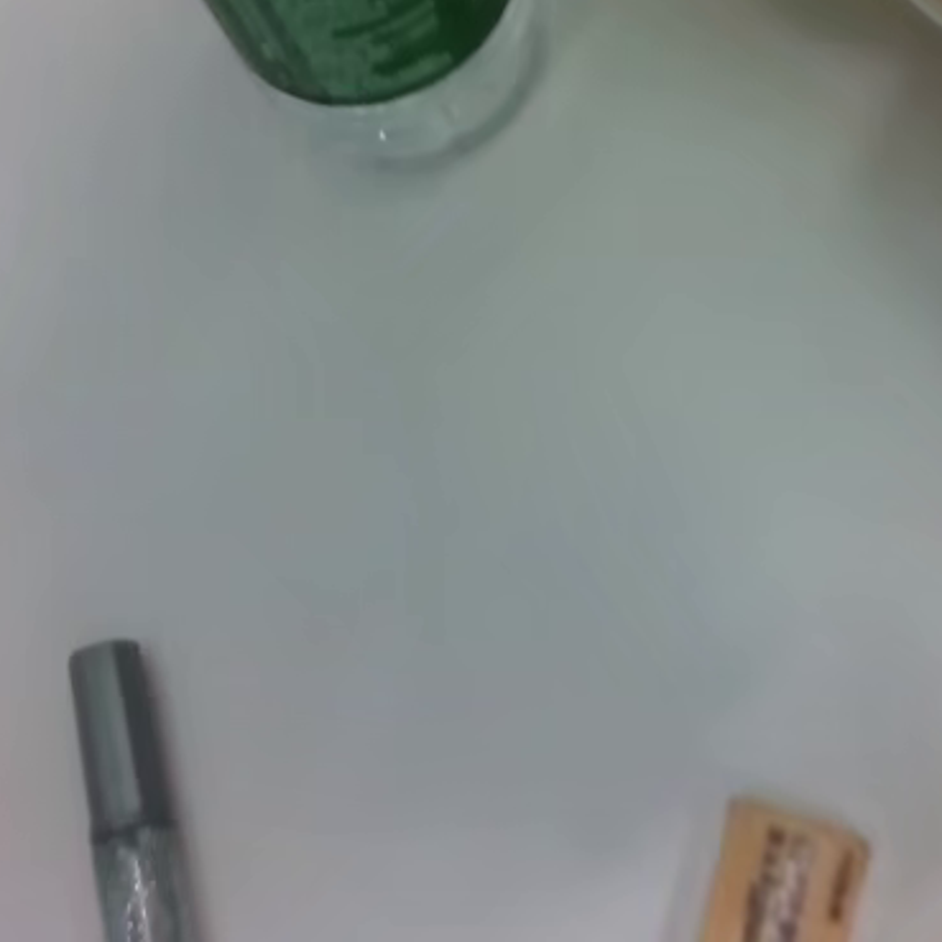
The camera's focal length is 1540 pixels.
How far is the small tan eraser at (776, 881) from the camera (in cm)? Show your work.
Actual size ≈ 2.3 cm
Endpoints: (715, 868), (857, 899)
Size in the image = √((857 − 715)² + (899 − 868)²) = 145 px
Depth = focal length × actual size ÷ size in the image = 1540 × 2.3 ÷ 145 = 24.4 cm
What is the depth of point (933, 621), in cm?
26.1
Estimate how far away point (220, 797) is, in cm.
26.8
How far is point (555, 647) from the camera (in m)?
0.269
